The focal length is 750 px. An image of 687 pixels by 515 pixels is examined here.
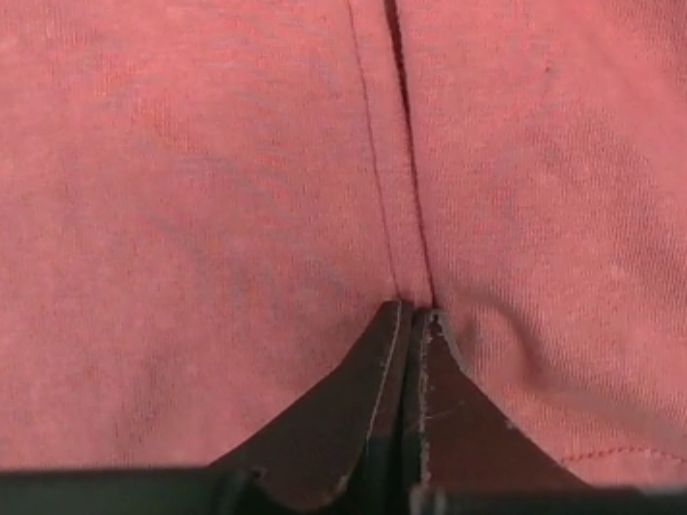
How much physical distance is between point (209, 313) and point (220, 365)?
11 millimetres

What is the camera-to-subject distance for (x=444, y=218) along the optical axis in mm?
145

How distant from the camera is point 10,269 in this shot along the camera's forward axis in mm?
155

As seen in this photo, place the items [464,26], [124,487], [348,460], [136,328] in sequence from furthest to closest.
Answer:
1. [136,328]
2. [464,26]
3. [348,460]
4. [124,487]

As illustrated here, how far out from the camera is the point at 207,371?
160 millimetres

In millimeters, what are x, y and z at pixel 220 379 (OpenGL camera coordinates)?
(-24, -24, -161)

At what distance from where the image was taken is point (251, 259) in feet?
0.502

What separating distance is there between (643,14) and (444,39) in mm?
39

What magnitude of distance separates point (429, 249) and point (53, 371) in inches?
3.07

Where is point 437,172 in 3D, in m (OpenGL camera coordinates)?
(0.018, 0.016, -0.144)

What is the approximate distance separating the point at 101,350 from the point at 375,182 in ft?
0.208

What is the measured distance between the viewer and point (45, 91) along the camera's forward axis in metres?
0.145

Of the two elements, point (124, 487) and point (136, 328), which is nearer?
point (124, 487)

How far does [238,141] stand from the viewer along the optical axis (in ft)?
0.482

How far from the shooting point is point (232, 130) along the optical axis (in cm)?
14.6

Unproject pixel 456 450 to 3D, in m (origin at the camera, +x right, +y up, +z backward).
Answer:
(0.012, -0.020, -0.080)

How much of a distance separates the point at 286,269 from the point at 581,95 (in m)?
0.067

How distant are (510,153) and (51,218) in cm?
8.9

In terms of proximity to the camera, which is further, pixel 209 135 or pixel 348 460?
pixel 209 135

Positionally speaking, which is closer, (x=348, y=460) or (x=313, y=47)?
(x=348, y=460)

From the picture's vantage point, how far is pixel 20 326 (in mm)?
157

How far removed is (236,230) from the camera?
0.498 feet

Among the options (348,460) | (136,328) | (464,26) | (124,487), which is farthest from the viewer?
(136,328)
